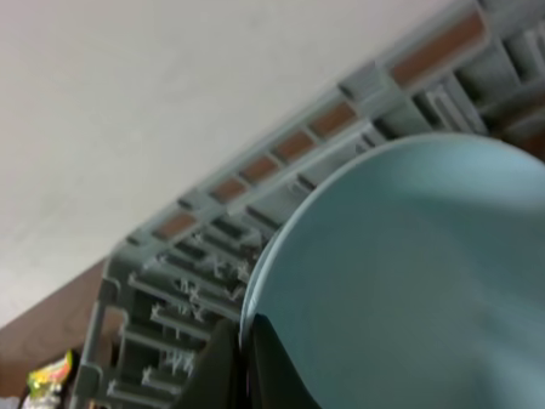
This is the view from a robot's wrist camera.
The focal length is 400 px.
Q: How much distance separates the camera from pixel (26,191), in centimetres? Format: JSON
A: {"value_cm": 56.6}
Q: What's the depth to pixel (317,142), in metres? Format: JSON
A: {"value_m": 0.330}
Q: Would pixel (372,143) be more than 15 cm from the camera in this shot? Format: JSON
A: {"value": true}
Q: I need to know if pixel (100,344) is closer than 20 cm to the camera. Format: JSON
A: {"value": false}
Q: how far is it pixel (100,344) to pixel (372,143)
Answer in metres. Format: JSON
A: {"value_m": 0.327}
